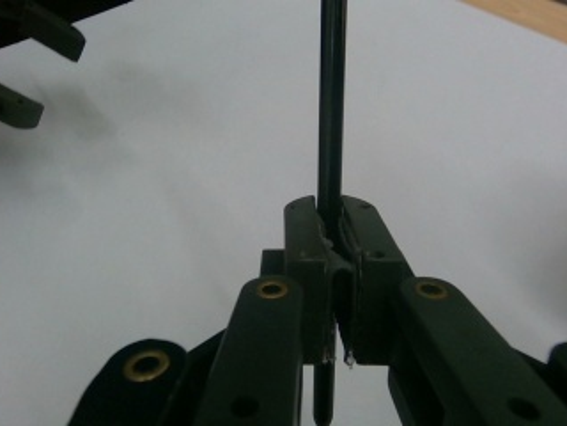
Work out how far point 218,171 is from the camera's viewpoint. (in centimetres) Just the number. 26.8
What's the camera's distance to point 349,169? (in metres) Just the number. 0.255
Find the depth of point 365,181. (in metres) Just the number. 0.247
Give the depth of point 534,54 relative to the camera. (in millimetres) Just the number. 309
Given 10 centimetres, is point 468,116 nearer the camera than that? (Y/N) N.
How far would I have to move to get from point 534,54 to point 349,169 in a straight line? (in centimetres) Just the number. 19.8
